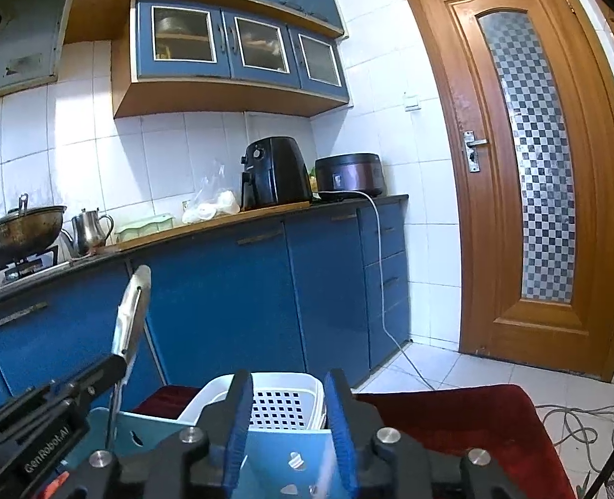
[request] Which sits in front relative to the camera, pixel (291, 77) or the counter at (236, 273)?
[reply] The counter at (236, 273).
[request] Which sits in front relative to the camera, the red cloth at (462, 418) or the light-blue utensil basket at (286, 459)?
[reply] The light-blue utensil basket.
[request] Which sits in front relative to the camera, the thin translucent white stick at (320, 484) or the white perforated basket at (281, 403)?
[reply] The thin translucent white stick.
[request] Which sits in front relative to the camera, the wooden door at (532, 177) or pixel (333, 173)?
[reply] The wooden door at (532, 177).
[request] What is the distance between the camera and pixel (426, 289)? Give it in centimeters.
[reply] 147.0 centimeters.
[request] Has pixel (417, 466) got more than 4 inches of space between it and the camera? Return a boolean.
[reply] False
